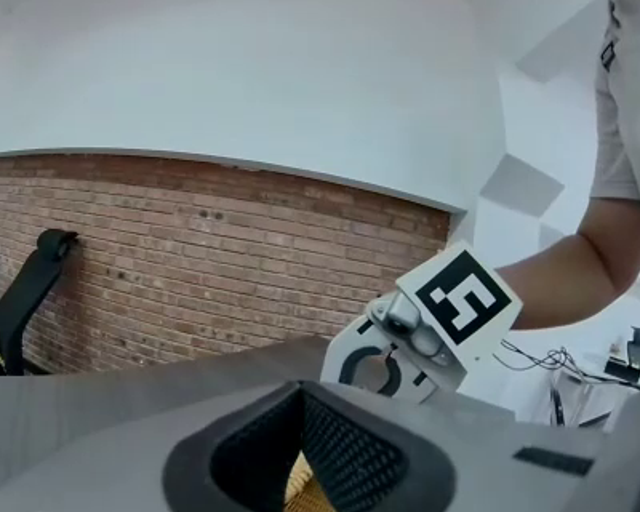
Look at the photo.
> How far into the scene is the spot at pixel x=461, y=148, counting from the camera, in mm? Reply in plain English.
The spot at pixel x=461, y=148 has a depth from the camera of 944 mm.
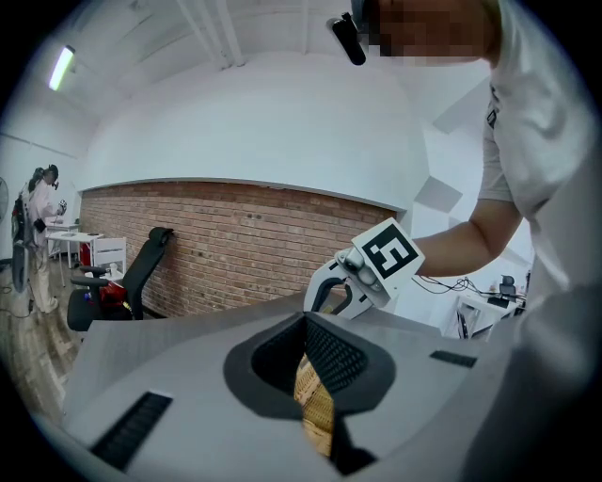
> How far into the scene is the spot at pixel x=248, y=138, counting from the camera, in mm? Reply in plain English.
The spot at pixel x=248, y=138 has a depth from the camera of 828 mm.
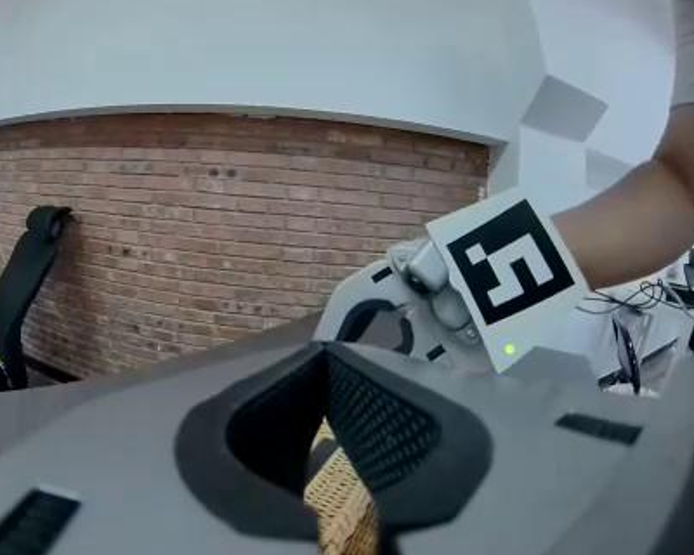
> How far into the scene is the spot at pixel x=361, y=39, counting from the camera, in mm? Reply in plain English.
The spot at pixel x=361, y=39 has a depth from the camera of 656 mm.
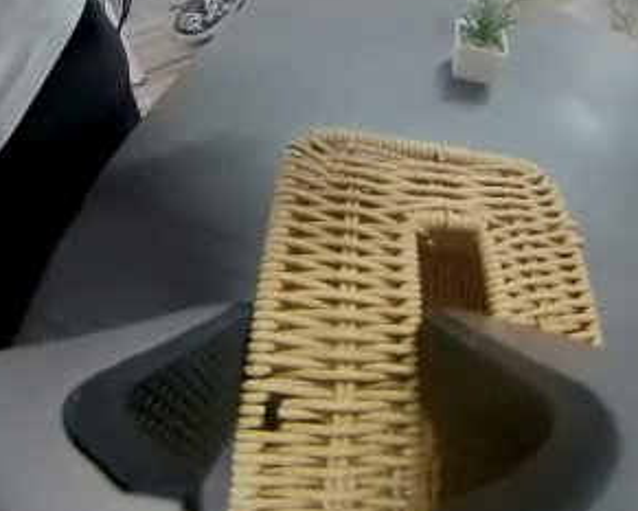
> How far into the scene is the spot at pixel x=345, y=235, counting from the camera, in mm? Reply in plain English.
The spot at pixel x=345, y=235 has a depth from the camera of 128 mm.
